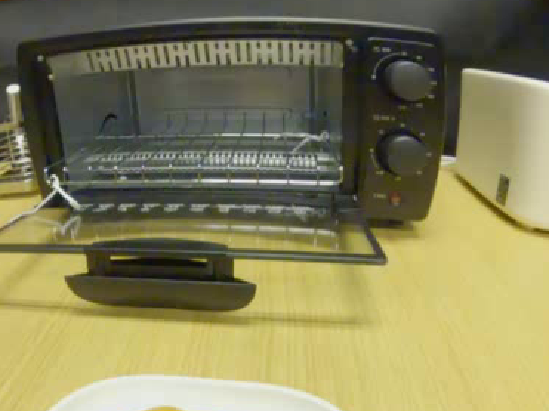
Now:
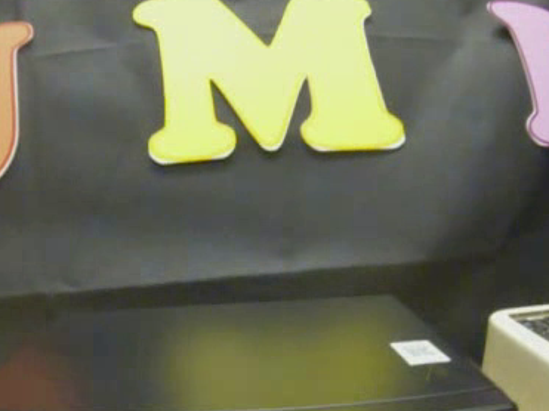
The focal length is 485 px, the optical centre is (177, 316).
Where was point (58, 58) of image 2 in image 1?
out of view
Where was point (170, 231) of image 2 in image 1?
[199, 12]
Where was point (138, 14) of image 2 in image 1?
out of view
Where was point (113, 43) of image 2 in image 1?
out of view
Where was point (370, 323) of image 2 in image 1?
hidden
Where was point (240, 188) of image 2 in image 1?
out of view
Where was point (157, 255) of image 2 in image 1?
hidden
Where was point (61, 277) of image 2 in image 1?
hidden
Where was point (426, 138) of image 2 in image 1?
out of view
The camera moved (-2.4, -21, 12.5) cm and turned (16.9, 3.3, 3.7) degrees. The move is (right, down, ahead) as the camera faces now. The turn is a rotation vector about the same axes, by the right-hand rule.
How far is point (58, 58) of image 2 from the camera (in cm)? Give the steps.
In image 1: out of view, so can't triangulate
Depth ≈ 57.1 cm
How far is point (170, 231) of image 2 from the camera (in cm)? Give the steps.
In image 1: (199, 12)
Lens distortion: too large to triangulate
Depth ≈ 59.7 cm
